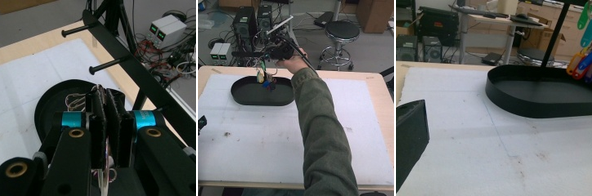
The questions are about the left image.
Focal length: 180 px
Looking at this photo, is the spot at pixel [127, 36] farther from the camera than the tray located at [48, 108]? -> Yes
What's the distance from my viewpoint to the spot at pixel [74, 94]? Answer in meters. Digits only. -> 0.38
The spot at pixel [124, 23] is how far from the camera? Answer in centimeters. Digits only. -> 129
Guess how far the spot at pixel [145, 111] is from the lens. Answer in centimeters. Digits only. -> 9
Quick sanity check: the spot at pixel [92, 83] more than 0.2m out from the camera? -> Yes
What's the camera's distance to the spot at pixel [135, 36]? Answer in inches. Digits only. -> 62
